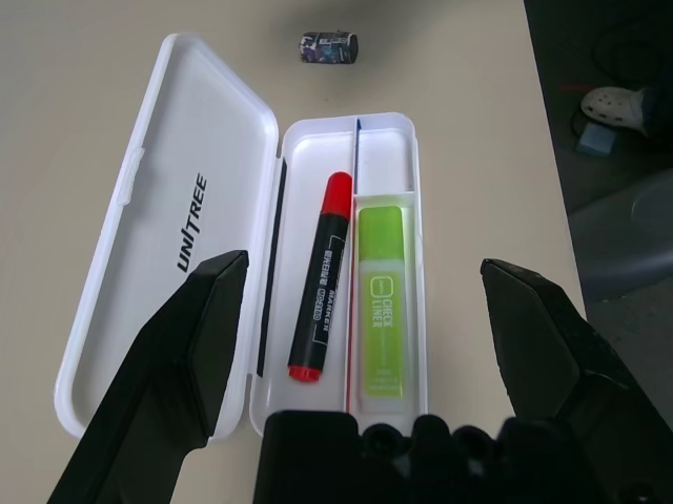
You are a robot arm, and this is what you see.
[request] Report the depth value at the spot at pixel (416, 334). No need to be exact.
[reply] 22 cm
[request] How much extra depth does the red marker near (323, 278) have over the spot at pixel (200, 298)? No need to be exact.
[reply] 13 cm
[request] What's the distance to the lime-green highlighter near (380, 302) from the camera position? No need to be exact.
[reply] 22 cm
[request] How far is the red marker near (323, 278) to the spot at pixel (78, 334)? No need to be exact.
[reply] 12 cm
[request] Pick the farther one: the spot at pixel (78, 334) or the spot at pixel (531, 475).
[reply] the spot at pixel (78, 334)
